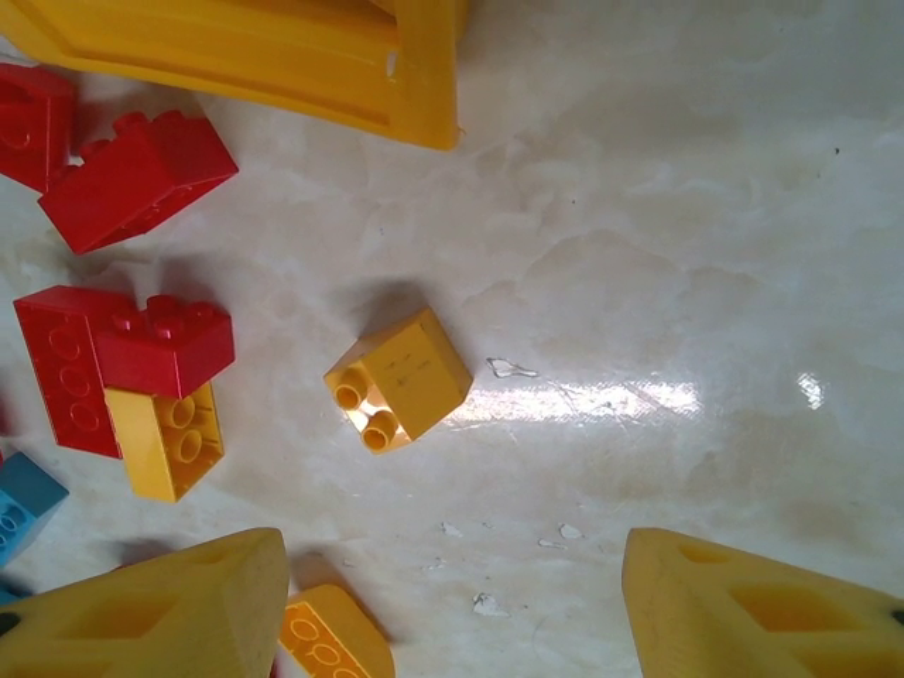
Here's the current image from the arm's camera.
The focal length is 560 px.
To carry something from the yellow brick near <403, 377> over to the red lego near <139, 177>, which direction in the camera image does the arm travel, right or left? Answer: left
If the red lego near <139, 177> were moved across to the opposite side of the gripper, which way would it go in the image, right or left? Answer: right
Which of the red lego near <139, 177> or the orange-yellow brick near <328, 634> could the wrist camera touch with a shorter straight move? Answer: the red lego
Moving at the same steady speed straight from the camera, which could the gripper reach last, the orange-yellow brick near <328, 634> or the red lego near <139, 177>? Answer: the orange-yellow brick
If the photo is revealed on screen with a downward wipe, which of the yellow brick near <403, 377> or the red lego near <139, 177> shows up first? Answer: the red lego
